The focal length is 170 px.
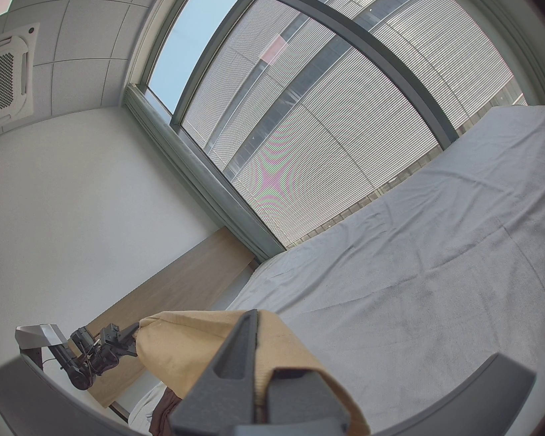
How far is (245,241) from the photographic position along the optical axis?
1.465 meters

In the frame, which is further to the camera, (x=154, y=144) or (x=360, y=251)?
(x=154, y=144)

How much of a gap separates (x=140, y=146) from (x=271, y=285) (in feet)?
5.969

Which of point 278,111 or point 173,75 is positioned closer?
point 278,111

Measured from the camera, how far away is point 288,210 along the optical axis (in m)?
1.333

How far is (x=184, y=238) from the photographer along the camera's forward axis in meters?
1.263

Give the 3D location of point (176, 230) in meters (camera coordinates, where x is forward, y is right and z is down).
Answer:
(1.255, -0.767, 0.100)

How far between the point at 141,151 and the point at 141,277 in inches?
49.61

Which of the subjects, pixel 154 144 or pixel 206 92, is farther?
pixel 154 144

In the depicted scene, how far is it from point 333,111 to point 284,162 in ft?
1.540

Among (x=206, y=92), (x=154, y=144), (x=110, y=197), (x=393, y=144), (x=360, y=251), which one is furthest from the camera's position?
(x=154, y=144)

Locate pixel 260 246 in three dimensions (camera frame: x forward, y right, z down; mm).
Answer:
(1422, -98, 240)

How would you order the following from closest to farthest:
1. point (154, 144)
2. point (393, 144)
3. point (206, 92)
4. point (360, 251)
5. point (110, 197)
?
point (360, 251) → point (393, 144) → point (110, 197) → point (206, 92) → point (154, 144)

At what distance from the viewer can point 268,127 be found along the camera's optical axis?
1.156 meters

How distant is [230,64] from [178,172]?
1.059 m

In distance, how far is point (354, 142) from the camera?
0.955m

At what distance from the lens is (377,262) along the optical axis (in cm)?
46.5

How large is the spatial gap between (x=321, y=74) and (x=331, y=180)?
0.680m

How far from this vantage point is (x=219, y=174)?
4.894ft

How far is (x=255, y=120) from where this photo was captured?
1.178 metres

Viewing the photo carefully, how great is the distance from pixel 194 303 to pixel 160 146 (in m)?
1.463

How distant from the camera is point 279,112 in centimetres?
108.2

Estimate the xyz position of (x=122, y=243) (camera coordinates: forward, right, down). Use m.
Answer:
(0.915, -1.013, 0.174)
